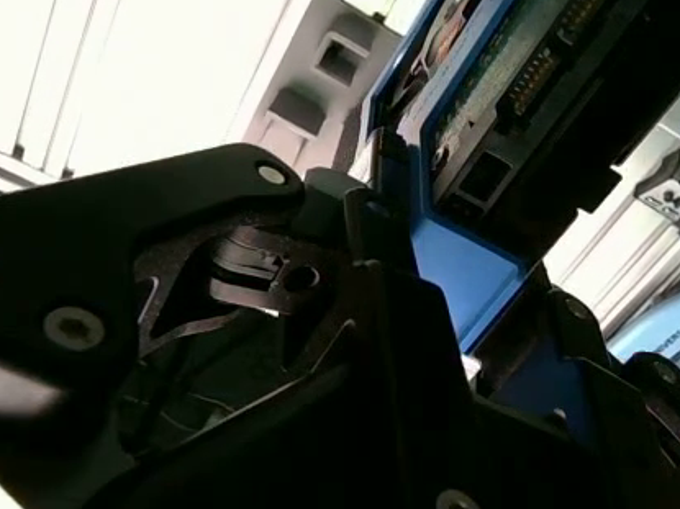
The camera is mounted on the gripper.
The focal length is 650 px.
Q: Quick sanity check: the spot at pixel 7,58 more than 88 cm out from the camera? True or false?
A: false
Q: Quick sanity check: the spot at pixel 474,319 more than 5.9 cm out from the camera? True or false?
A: true
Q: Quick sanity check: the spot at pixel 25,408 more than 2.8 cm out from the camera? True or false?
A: true
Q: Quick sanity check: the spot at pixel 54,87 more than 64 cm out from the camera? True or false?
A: false
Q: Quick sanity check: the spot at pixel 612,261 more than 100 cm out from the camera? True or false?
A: false
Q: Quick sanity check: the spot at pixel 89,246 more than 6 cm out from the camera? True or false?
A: true
